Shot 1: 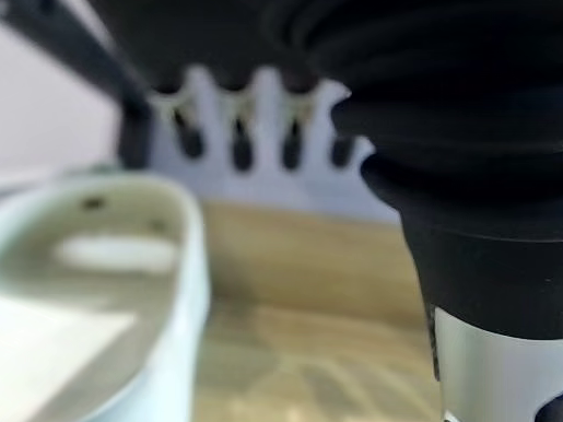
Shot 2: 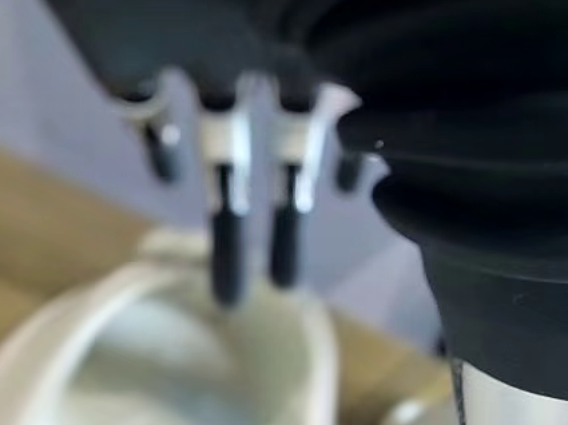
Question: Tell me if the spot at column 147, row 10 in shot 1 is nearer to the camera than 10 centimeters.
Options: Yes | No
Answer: Yes

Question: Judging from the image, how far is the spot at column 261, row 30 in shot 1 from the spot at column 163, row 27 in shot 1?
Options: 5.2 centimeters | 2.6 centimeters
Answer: 2.6 centimeters

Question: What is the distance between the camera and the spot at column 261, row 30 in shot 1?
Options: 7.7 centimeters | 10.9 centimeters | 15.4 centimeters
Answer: 7.7 centimeters

